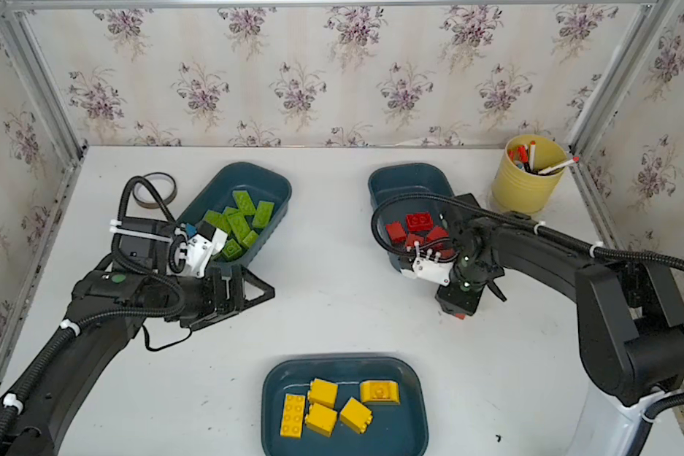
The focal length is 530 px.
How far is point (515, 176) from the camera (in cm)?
101.2
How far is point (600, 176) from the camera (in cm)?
123.8
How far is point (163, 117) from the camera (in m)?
1.207
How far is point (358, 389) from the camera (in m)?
0.865
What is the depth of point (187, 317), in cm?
71.9
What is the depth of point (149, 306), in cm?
62.2
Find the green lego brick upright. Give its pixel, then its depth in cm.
(260, 217), 109.5 cm
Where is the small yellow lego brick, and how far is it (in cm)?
(321, 419), 82.2 cm
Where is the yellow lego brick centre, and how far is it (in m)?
(323, 390), 0.851 m
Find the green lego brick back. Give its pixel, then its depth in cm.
(242, 198), 112.2 cm
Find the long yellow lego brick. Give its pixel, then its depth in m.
(293, 407), 0.847 m
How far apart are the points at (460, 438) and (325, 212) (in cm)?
48.9
